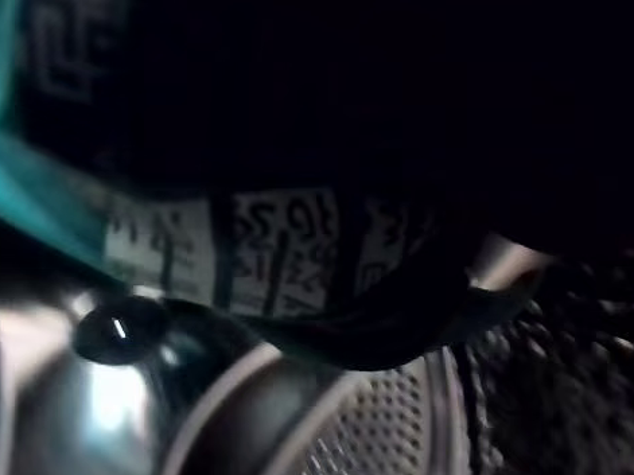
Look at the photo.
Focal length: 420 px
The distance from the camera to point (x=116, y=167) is 7.2 cm.
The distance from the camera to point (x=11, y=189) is 7.5 cm.
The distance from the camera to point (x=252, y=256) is 7.8 cm.
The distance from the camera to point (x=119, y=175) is 7.3 cm.
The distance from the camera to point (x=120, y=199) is 7.7 cm.
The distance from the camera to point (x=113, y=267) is 8.4 cm.
